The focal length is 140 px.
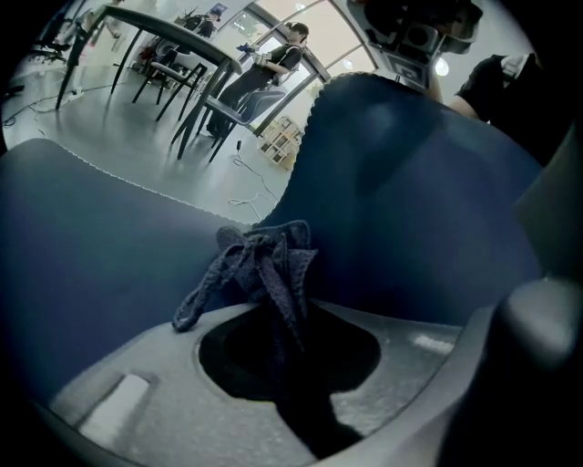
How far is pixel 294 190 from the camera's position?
152 mm

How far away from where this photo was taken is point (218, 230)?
14.9 centimetres

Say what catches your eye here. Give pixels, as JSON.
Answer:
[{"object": "cloth", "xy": [260, 265]}]

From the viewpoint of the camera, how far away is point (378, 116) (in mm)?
107
